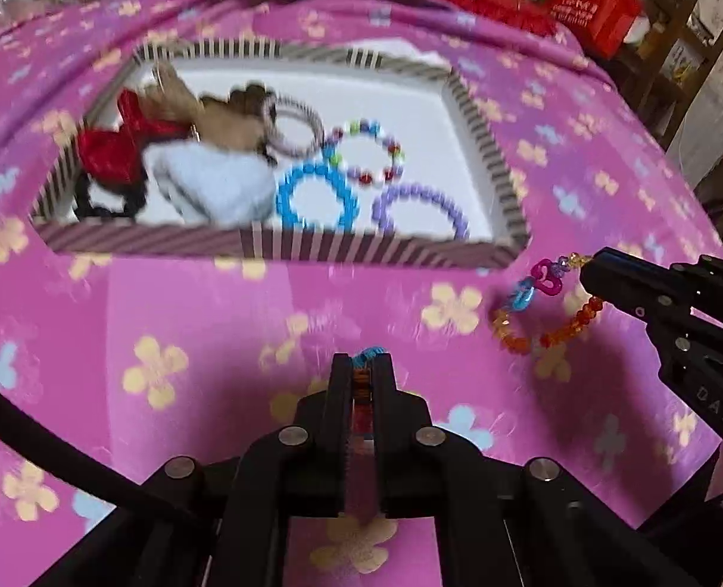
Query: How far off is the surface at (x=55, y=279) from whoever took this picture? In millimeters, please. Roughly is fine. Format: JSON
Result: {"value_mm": 178}
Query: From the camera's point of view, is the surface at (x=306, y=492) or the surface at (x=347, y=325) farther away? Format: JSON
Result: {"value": "surface at (x=347, y=325)"}
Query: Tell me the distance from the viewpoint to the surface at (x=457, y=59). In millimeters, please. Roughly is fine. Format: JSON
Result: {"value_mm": 420}
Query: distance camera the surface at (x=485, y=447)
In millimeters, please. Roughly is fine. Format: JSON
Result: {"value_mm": 192}
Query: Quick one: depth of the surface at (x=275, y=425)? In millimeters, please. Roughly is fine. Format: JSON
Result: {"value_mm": 177}
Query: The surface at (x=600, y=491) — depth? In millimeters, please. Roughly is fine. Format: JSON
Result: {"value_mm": 188}
